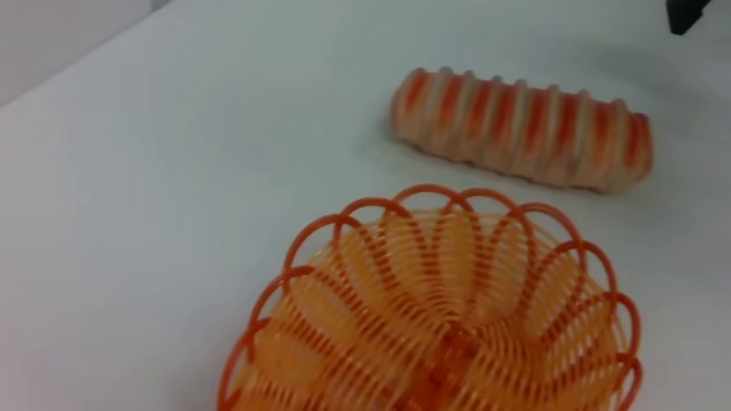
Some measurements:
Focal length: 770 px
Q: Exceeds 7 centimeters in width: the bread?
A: no
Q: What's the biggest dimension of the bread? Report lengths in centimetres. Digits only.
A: 13.7
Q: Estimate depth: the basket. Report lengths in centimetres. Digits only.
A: 31.2
